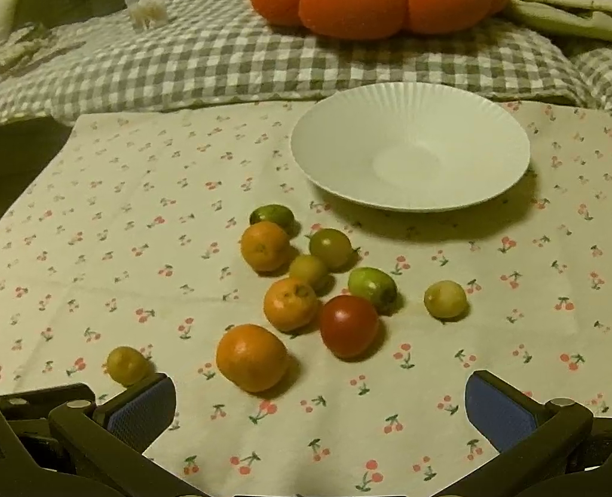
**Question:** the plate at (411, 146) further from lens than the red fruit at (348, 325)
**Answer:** Yes

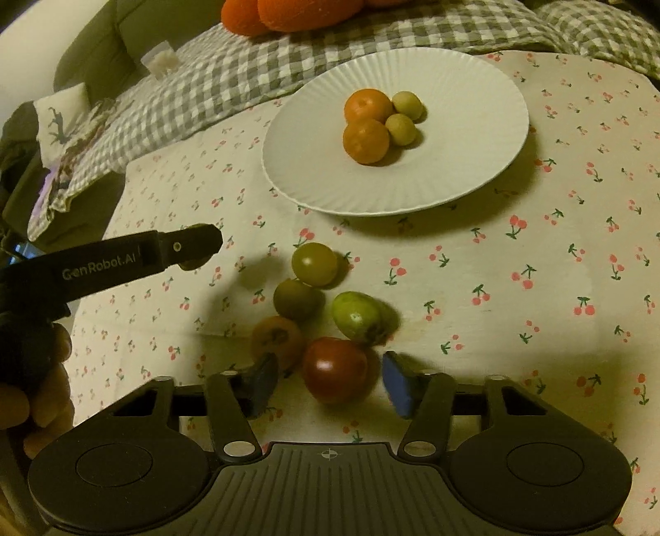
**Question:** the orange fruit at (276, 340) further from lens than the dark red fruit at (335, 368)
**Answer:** Yes

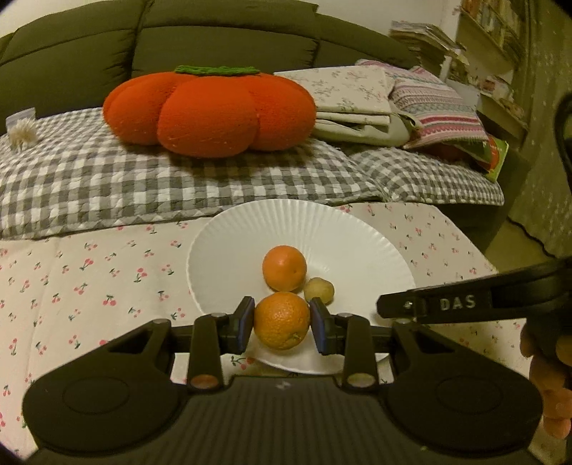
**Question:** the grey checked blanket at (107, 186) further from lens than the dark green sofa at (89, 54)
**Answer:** No

